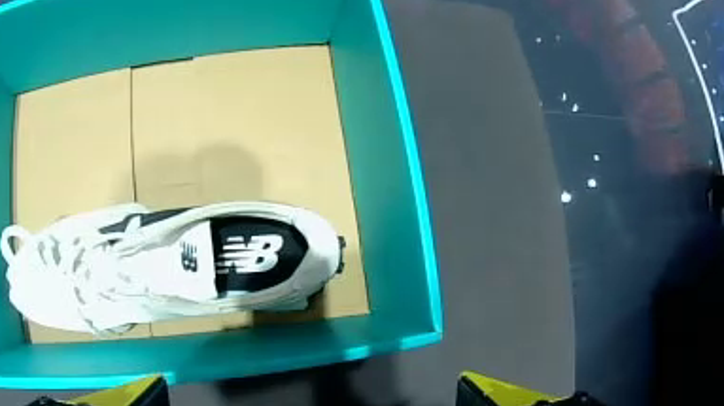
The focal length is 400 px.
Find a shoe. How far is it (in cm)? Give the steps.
Position in the image: (118, 267)
Opposite edges: (167, 212), (181, 315)
Apparent size = √((181 - 167)² + (315 - 212)²) = 104 px
Real size ≈ 7.2 cm
Depth = focal length × real size / apparent size = 400 × 7.2 / 104 = 27.7 cm
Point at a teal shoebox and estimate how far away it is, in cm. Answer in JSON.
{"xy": [184, 10], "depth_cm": 29.6}
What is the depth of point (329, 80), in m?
0.39
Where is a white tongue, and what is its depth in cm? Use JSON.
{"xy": [180, 267], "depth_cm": 26.2}
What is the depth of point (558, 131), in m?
0.46
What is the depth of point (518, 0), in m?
0.47
